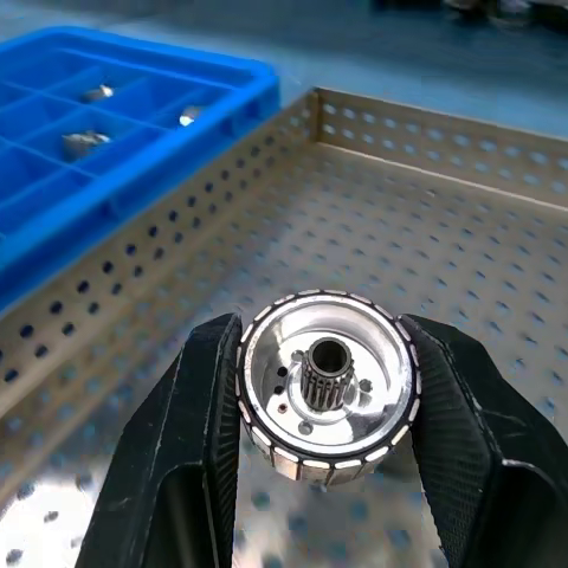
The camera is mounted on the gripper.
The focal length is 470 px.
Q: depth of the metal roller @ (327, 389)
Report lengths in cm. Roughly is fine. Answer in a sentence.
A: The estimated depth of the metal roller @ (327, 389) from the camera is 8 cm.
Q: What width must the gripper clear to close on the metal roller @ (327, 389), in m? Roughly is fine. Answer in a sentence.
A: The metal roller @ (327, 389) measures 0.03 m across.
